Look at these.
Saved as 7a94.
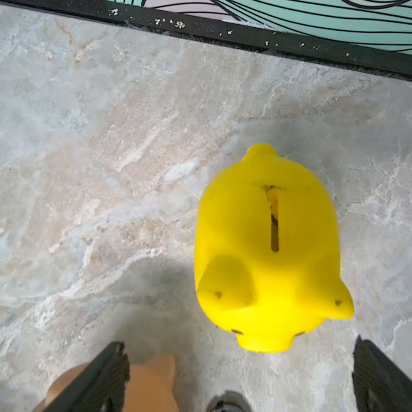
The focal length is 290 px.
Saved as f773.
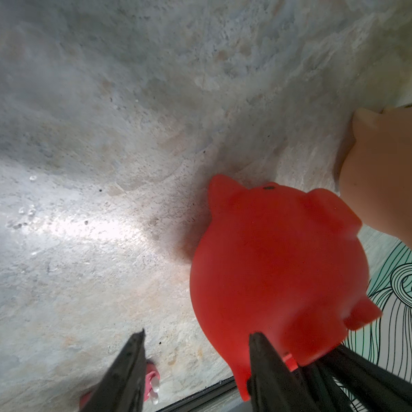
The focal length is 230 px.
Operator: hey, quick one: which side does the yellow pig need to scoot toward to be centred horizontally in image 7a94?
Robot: left
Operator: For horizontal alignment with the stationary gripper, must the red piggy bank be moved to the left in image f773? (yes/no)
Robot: yes
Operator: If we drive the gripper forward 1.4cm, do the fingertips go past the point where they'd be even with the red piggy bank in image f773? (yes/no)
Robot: no
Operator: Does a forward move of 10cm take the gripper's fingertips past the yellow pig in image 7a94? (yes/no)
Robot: yes
